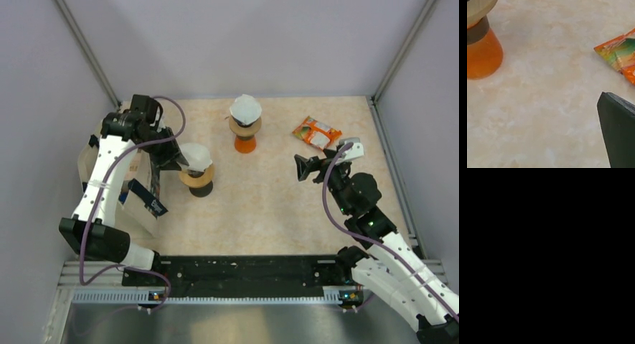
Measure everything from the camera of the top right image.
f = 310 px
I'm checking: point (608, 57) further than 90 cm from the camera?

no

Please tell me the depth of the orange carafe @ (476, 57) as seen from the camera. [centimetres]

47 cm

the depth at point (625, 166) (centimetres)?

12 cm

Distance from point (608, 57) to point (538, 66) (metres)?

0.11 m

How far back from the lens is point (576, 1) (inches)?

23 in

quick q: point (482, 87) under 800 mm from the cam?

yes

